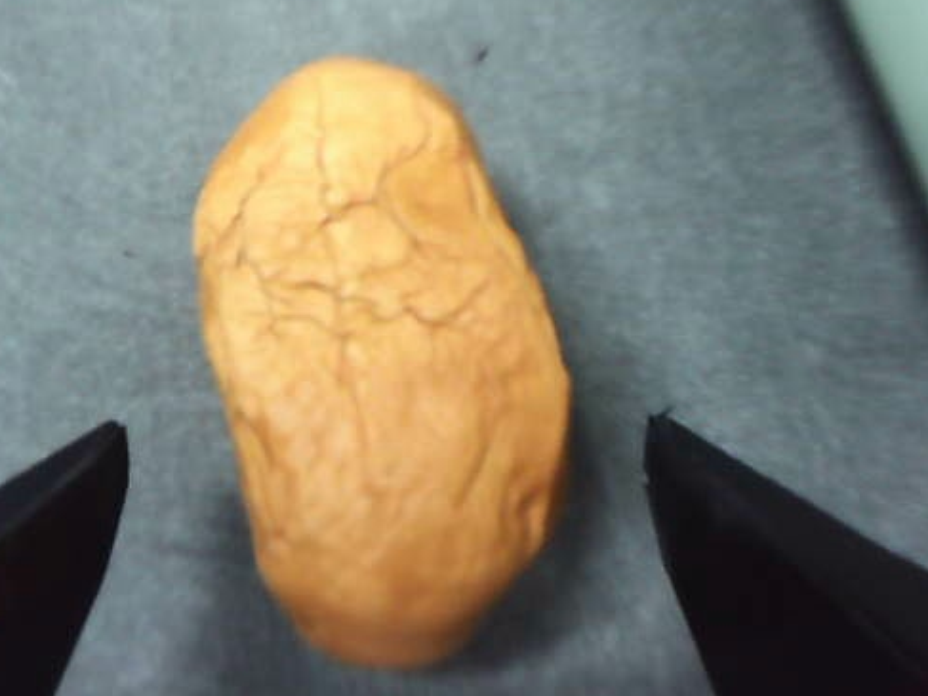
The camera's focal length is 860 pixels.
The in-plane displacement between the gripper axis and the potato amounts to 0.002 metres left and 0.020 metres up.
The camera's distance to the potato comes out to 0.115 metres.
